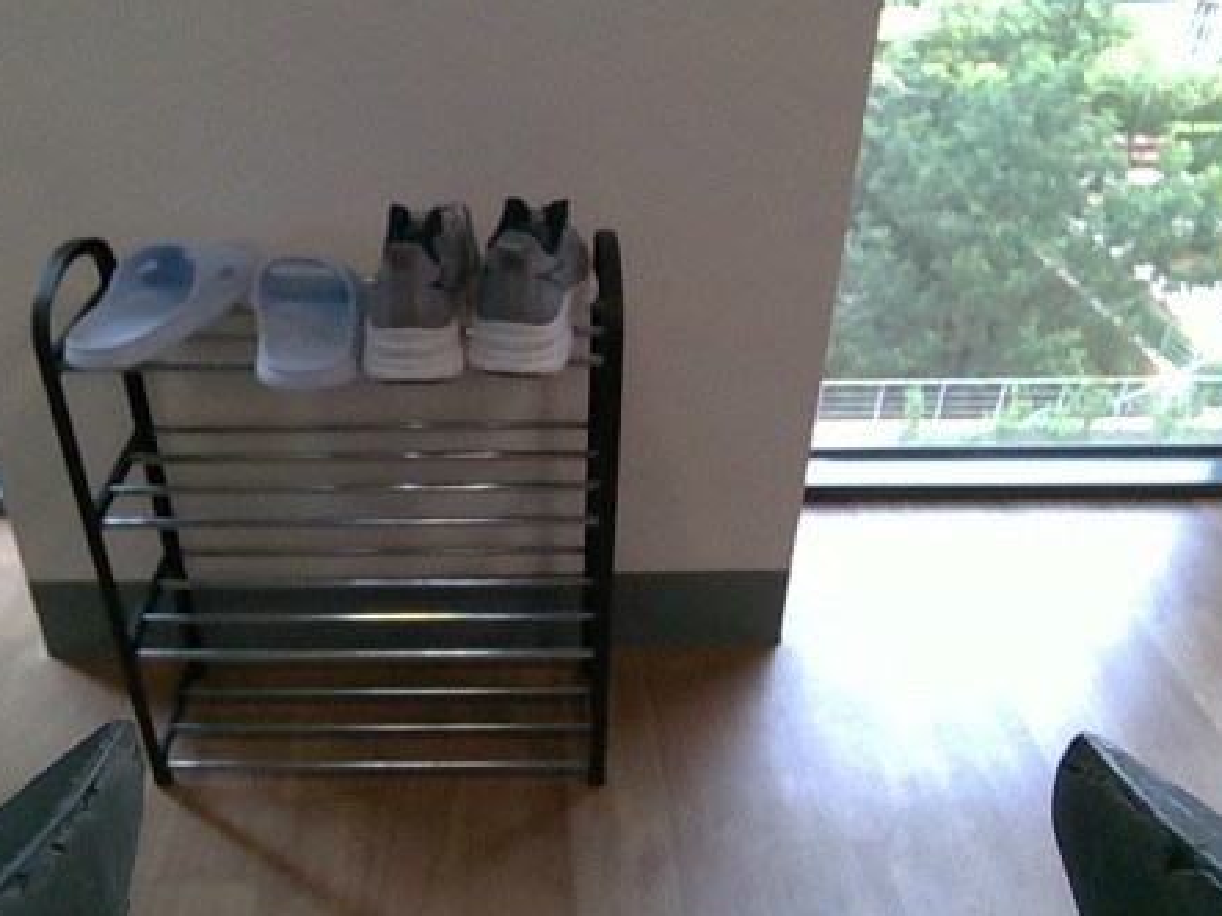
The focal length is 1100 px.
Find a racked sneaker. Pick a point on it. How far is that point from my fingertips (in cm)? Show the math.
Where the fingertips would meet: at (597, 762), depth ≈ 10.0 cm
Racked sneaker: at (539, 282), depth ≈ 88.6 cm
Ahead = object depth − fingertip depth = 88.6 − 10.0 = 78.6 cm
Right of the fingertips ≈ 1.5 cm
Down from the fingertips ≈ -21.0 cm
Distance = √(ahead² + right² + down²) = √(78.6² + 1.5² + (-21.0)²) = 81.4 cm
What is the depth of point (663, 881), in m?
1.028
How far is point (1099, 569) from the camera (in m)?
1.439
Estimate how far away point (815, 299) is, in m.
1.075
